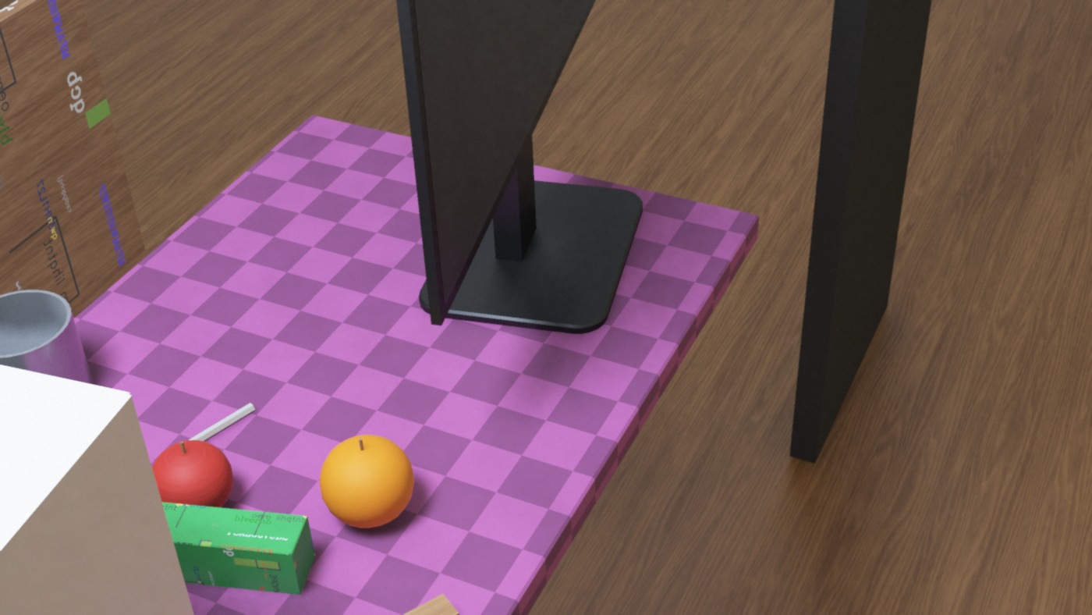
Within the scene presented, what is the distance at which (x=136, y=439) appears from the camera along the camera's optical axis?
29.21 inches

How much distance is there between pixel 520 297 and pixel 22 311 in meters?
0.417

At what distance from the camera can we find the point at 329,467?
39.66 inches

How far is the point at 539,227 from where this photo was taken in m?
1.317

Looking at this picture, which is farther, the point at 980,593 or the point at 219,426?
the point at 980,593

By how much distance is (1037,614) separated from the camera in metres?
2.054

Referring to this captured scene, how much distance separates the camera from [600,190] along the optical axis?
4.474 feet

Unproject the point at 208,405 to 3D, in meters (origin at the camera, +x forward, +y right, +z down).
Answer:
(1.148, -0.276, 0.080)

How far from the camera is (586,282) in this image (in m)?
1.246

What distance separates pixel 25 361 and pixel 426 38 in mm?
437

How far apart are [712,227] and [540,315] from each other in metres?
0.214

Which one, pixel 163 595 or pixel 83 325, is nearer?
pixel 163 595

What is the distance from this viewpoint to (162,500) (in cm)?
101.7

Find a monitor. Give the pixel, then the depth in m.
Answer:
[474, 155], 1.038 m

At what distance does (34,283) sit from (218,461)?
28.17 inches

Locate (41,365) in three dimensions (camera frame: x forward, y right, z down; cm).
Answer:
(109.8, -39.4, 4.5)

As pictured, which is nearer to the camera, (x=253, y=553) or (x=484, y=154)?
(x=253, y=553)

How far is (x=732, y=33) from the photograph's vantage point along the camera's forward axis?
3542mm
